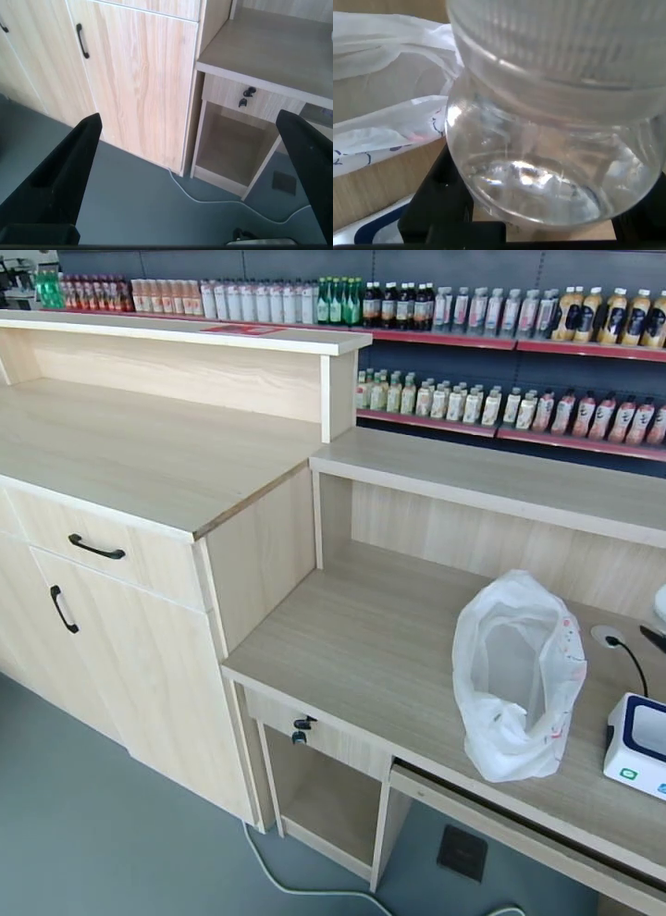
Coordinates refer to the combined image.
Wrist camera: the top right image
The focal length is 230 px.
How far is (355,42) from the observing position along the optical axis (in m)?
0.310

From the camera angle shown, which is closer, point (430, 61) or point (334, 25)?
point (334, 25)

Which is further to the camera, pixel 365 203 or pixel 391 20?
pixel 391 20

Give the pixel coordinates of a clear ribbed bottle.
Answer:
(556,153)

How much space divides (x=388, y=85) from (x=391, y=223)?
20.4cm

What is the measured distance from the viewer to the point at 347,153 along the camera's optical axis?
0.231m

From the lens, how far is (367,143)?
0.797 feet

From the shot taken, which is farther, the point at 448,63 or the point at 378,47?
the point at 448,63

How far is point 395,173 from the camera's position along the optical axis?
322 mm

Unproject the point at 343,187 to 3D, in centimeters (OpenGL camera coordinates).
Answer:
(-18.1, -7.3, -27.6)

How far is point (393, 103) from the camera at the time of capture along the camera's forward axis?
0.350 m

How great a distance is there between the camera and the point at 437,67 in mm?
417

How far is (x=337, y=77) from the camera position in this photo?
0.307 m

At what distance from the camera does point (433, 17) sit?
1.569ft

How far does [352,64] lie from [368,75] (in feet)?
0.078

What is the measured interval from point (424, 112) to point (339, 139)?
100 mm

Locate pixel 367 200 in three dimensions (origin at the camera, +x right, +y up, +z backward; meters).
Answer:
(-0.160, -0.092, -0.287)
